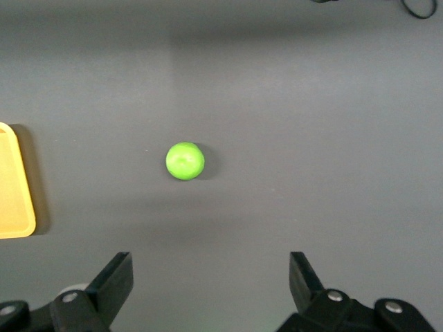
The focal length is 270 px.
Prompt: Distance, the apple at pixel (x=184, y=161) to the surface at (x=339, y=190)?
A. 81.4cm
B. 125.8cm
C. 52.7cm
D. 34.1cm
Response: D. 34.1cm

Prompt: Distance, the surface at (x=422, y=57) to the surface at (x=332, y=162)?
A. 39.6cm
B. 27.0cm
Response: B. 27.0cm

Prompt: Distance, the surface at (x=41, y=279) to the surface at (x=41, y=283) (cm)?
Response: 1.4cm.

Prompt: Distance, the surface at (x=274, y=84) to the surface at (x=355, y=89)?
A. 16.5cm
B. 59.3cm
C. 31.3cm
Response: A. 16.5cm

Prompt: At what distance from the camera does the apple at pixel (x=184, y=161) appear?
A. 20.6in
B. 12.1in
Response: A. 20.6in

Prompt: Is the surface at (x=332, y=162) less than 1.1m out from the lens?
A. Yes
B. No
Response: A. Yes

